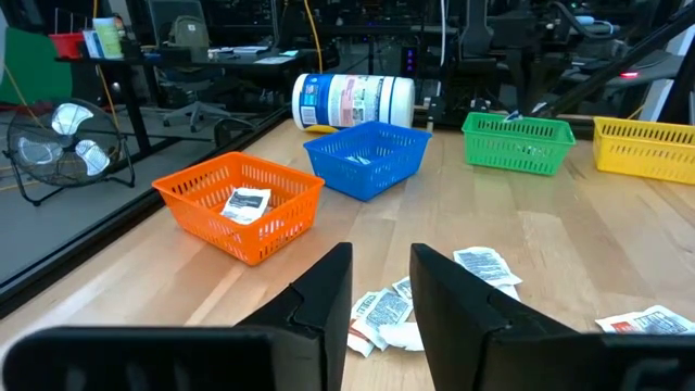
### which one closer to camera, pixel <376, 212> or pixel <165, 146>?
pixel <376, 212>

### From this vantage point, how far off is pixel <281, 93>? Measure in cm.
around 229.2 cm

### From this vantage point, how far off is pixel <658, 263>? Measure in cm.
around 34.0 cm

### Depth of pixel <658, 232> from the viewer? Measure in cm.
around 38.6 cm

